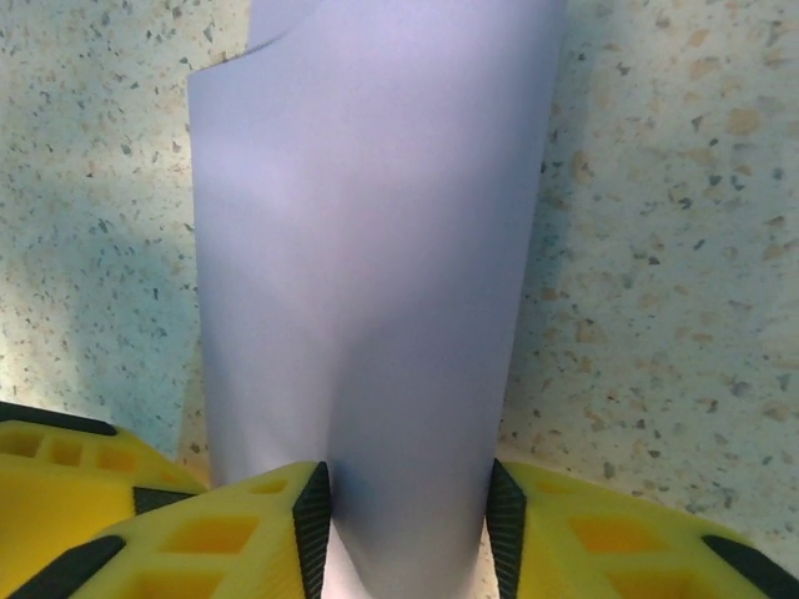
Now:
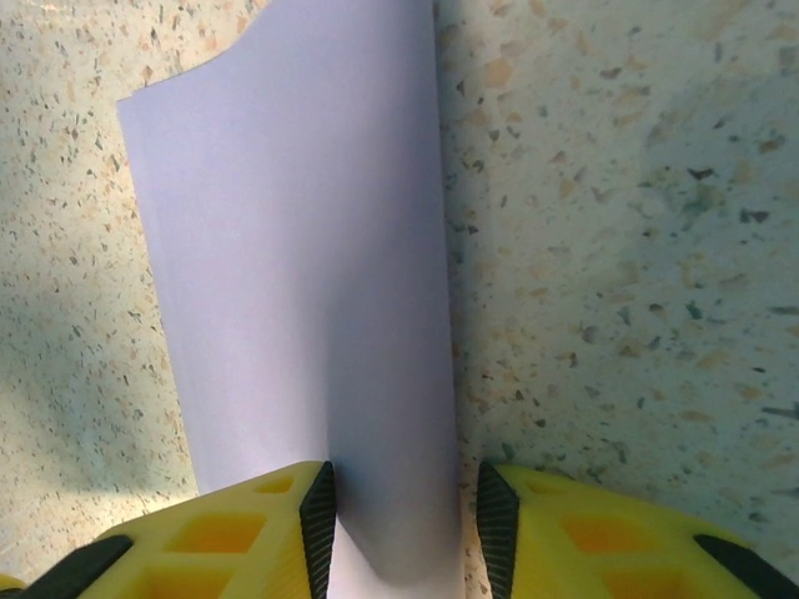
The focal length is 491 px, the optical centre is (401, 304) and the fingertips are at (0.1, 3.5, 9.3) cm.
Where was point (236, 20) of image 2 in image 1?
out of view
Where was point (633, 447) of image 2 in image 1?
[743, 496]
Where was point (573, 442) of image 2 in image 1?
[682, 478]
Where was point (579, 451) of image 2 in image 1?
[685, 487]
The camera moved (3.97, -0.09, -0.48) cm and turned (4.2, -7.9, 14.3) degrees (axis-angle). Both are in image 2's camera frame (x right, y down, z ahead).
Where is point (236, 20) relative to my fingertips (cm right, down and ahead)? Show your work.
Match in image 1: out of view, so can't triangulate
Estimated depth ≈ 9.8 cm
Right of the camera = (x - centre x) · depth / focal length = (236 - 401) · 9.8 / 491 = -3.3 cm
Down from the camera = (y - centre y) · depth / focal length = (20 - 304) · 9.8 / 491 = -5.7 cm
Offset = (right, down, depth) - fingertips = (-3.3, -5.7, 9.8) - (0.1, 3.5, 9.3) = (-3.4, -9.2, 0.5) cm
Would closing now pinch that exact spot? no
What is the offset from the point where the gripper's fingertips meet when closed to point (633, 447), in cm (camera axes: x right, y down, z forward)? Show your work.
Match in image 1: (743, 496)
Lens distortion: small
Corrected for the turn = (743, 496) rotated by (-4.2, 7.9, -14.3) degrees = (916, 451)
Parallax in x = 916 - 633 = 283 px
Pixels from centre = 916 - 401 = 515 px
Depth = (focal length · move right - pixels from centre · move ahead) / parallax = (491 · 3.97 - 515 · (-0.48)) / 283 = (1949.27 - (-247.2)) / 283 = 2196.47 / 283 = 7.8 cm
Right of the camera = (x - centre x) · depth / focal length = (633 - 401) · 7.8 / 491 = 3.7 cm
Down from the camera = (y - centre y) · depth / focal length = (447 - 304) · 7.8 / 491 = 2.3 cm
Offset = (right, down, depth) - fingertips = (3.7, 2.3, 7.8) - (0.1, 3.5, 9.3) = (3.6, -1.2, -1.5) cm
Would closing now pinch that exact spot? maybe
